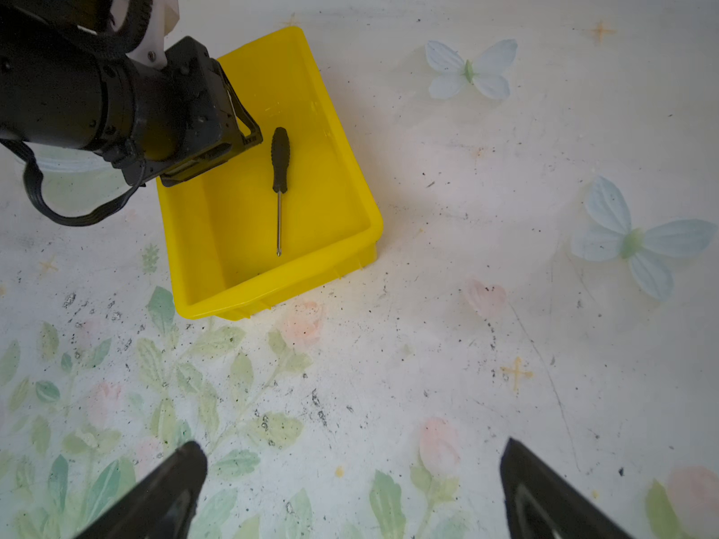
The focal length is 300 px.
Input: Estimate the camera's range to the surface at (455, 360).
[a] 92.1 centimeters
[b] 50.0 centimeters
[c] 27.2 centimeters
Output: c
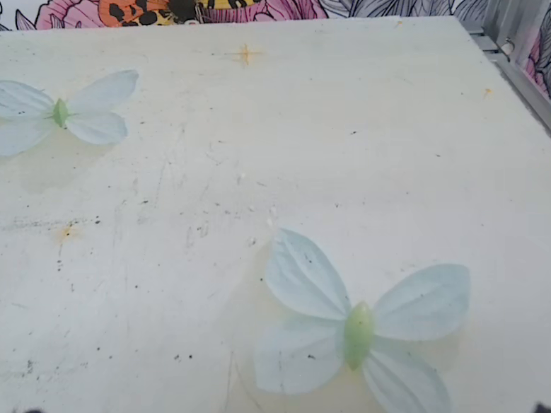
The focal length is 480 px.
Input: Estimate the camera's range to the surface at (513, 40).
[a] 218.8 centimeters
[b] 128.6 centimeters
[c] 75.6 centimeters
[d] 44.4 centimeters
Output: d
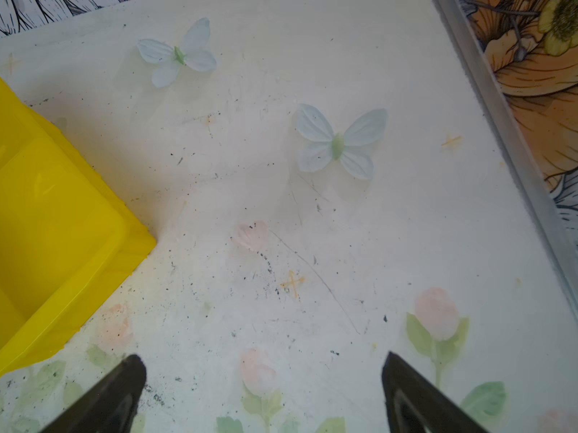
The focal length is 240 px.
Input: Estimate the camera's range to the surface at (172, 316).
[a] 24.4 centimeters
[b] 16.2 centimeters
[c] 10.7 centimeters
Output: a
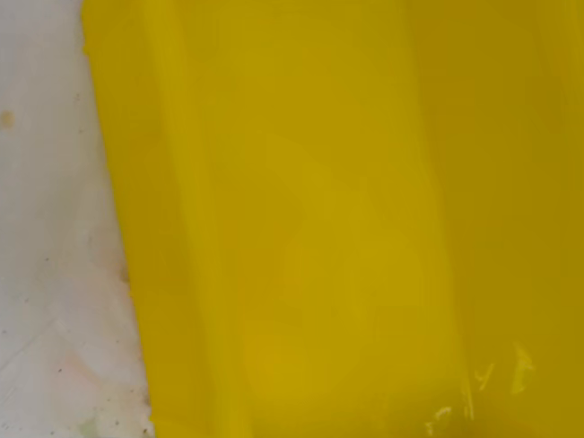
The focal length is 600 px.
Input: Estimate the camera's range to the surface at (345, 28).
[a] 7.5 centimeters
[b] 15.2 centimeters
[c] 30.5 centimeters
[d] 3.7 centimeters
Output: c
